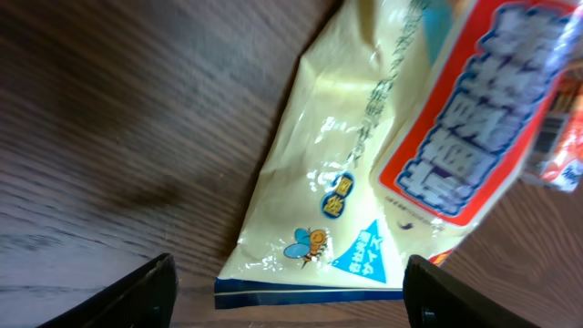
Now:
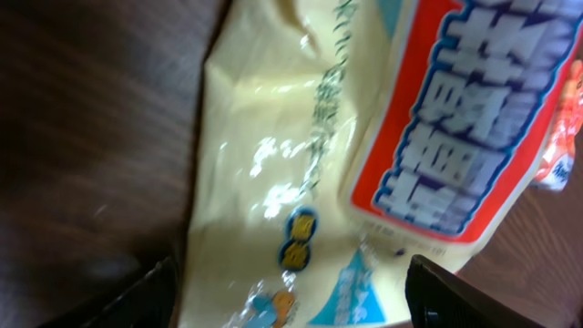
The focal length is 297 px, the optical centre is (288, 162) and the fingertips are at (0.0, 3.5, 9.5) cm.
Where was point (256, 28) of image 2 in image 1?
[343, 41]
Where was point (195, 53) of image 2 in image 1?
[293, 50]
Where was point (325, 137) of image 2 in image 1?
[371, 126]
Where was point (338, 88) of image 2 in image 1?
[386, 95]
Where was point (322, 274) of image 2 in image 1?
[348, 226]
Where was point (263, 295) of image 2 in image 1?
[306, 229]
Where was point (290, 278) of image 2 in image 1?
[326, 221]
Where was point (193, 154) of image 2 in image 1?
[277, 118]
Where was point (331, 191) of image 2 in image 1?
[367, 166]
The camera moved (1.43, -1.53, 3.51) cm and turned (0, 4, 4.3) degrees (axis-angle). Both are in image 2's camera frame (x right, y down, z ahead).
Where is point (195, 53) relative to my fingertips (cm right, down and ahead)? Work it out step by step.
Match in image 1: (293, 50)
Lens distortion: small
With the camera's turn undone = (293, 50) rotated by (0, -4, -4.3) degrees = (264, 50)
Disparity in x = 264 - 195 = 69 px
Pixels from centre = 264 - 288 = -24 px
Depth = (focal length × move right - pixels from centre × move ahead) / disparity = (297 × 1.43 - (-24) × 3.51) / 69 = (424.71 - (-84.24)) / 69 = 508.95 / 69 = 7.4 cm
Right of the camera = (x - centre x) × depth / focal length = (195 - 288) × 7.4 / 297 = -2.3 cm
Down from the camera = (y - centre y) × depth / focal length = (53 - 162) × 7.4 / 297 = -2.7 cm
Offset = (right, down, depth) - fingertips = (-2.3, -2.7, 7.4) - (0.0, 3.5, 9.5) = (-2.3, -6.2, -2.1) cm
Between the fingers? no
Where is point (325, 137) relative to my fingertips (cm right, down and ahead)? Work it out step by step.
Match in image 1: (371, 126)
Lens distortion: small
With the camera's turn undone = (371, 126) rotated by (0, -4, -4.3) degrees = (346, 121)
Disparity in x = 346 - 325 = 21 px
Pixels from centre = 346 - 288 = 58 px
Depth = (focal length × move right - pixels from centre × move ahead) / disparity = (297 × 1.43 - 58 × 3.51) / 21 = (424.71 - 203.58) / 21 = 221.13 / 21 = 10.5 cm
Right of the camera = (x - centre x) × depth / focal length = (325 - 288) × 10.5 / 297 = 1.3 cm
Down from the camera = (y - centre y) × depth / focal length = (137 - 162) × 10.5 / 297 = -0.9 cm
Offset = (right, down, depth) - fingertips = (1.3, -0.9, 10.5) - (0.0, 3.5, 9.5) = (1.3, -4.4, 1.0) cm
Between the fingers? no
